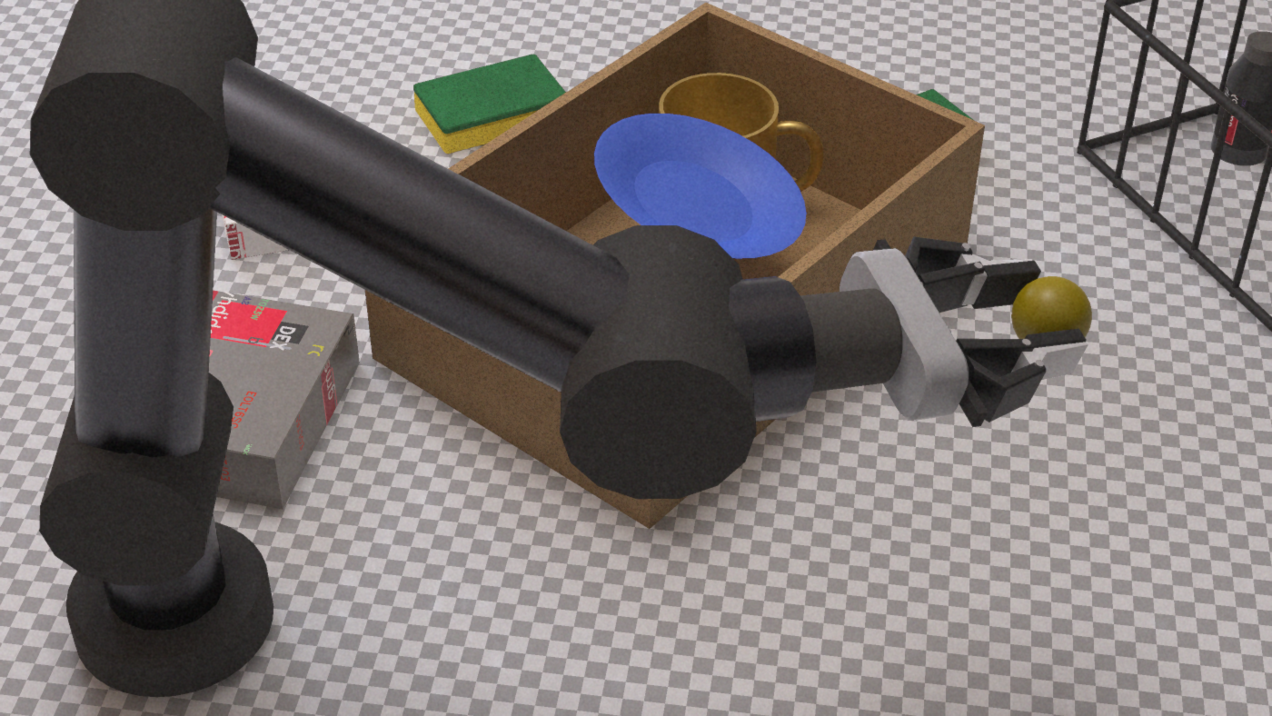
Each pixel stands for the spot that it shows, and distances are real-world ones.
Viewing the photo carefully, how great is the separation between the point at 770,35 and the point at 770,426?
33.4cm

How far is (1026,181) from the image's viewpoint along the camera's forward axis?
1580 millimetres

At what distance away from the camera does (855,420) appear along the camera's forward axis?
53.96 inches

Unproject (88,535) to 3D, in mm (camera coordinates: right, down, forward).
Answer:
(-307, 100, 1102)

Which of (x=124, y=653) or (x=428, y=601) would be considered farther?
(x=428, y=601)

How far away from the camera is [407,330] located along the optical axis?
4.473 ft

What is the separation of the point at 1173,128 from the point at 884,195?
0.27 m

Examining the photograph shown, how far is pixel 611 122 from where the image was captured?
4.938 feet

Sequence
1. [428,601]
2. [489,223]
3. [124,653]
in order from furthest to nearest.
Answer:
[428,601]
[124,653]
[489,223]

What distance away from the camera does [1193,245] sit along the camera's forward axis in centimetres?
149.9

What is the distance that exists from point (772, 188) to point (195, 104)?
23.53 inches

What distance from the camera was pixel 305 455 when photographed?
4.361ft

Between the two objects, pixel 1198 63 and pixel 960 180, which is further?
pixel 1198 63

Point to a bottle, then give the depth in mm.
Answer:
[1252, 97], 1555 mm

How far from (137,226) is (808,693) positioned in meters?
0.50

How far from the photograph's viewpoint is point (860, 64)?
1.71m

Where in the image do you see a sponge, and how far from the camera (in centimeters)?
(483,101), 161.4 centimeters

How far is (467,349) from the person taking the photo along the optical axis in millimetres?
1325

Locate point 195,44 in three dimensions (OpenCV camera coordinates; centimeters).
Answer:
(-20.9, -14.9, 93.4)
